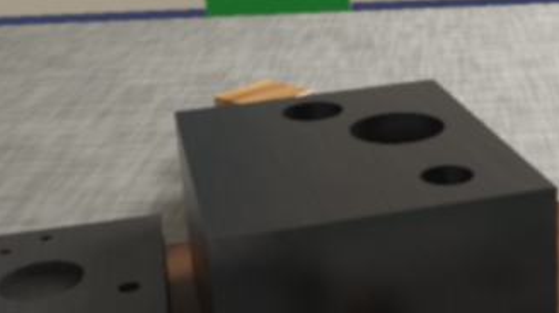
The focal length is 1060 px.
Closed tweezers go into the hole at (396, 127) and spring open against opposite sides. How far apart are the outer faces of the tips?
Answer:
0.04 metres
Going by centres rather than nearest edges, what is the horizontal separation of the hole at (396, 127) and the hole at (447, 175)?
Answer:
0.05 metres
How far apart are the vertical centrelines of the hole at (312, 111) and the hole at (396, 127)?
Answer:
0.04 metres
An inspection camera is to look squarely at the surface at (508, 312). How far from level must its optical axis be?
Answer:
0°
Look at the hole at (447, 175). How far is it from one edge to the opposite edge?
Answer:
0.02 metres
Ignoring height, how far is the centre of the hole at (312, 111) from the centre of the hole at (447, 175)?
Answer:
0.09 metres
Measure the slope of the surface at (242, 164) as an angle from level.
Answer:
0°
